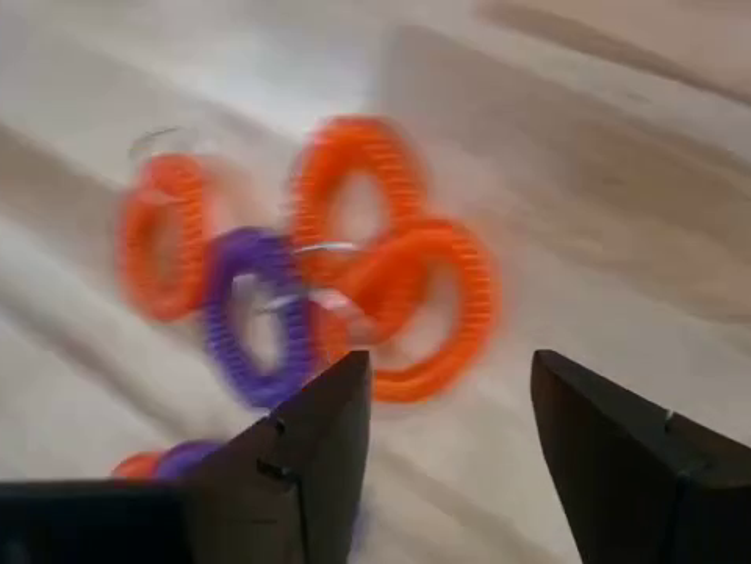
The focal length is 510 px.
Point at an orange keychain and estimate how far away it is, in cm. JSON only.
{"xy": [427, 240], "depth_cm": 13.1}
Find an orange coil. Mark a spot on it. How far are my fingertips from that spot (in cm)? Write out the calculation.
Where the fingertips would meet: at (456, 370), depth ≈ 10.9 cm
Orange coil: at (174, 177), depth ≈ 17.3 cm
Forward = object depth - fingertip depth = 17.3 - 10.9 = 6.4 cm
Right of the fingertips ≈ -9.0 cm
Down from the fingertips ≈ -5.5 cm
Distance = √(forward² + right² + down²) = √(6.4² + (-9.0)² + (-5.5)²) = 12.3 cm
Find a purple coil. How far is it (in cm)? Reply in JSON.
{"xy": [251, 249], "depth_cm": 16.3}
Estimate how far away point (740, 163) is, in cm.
11.4
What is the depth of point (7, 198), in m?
0.230
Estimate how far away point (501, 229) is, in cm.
13.3
